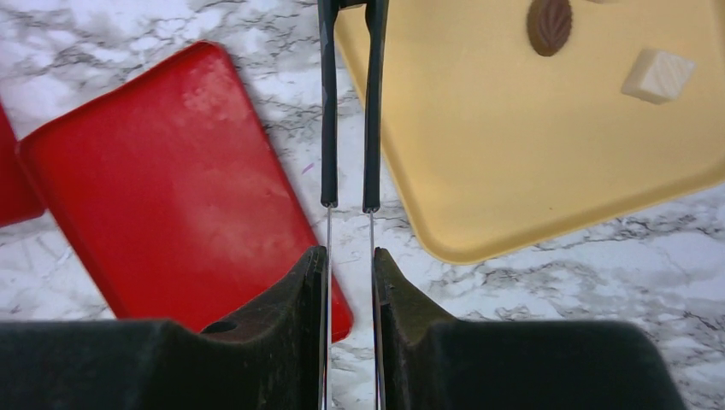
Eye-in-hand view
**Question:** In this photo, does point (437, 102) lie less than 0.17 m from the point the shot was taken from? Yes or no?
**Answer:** No.

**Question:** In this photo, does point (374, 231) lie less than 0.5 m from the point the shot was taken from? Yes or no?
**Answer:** Yes.

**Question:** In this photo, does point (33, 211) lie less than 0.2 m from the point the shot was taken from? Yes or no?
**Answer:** No.

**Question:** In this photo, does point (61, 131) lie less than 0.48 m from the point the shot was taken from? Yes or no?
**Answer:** Yes.

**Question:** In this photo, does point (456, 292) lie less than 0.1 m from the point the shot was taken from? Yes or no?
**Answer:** No.

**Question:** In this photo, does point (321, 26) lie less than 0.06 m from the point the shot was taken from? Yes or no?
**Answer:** No.

